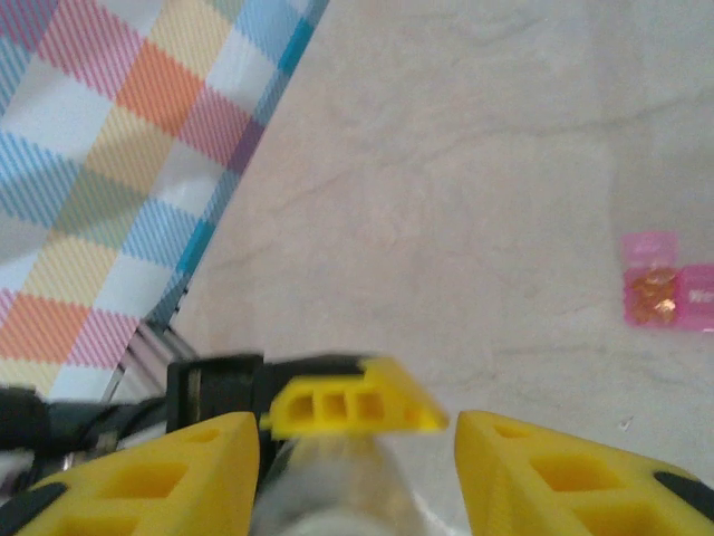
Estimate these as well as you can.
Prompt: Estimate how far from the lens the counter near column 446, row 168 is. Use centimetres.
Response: Around 41.7 cm.

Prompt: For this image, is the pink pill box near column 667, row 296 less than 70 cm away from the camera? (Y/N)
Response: Y.

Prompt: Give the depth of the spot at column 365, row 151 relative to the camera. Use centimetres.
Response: About 48.6 cm from the camera.

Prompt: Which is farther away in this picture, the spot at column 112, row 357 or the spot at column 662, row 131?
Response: I think the spot at column 112, row 357.

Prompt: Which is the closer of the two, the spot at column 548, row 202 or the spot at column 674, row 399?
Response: The spot at column 674, row 399 is in front.

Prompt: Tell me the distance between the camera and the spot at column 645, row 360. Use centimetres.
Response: That's 28.3 cm.

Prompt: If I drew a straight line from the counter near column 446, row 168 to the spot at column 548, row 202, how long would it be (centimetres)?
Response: Approximately 10.4 cm.

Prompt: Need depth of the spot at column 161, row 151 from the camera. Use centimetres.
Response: Maybe 59.3 cm.

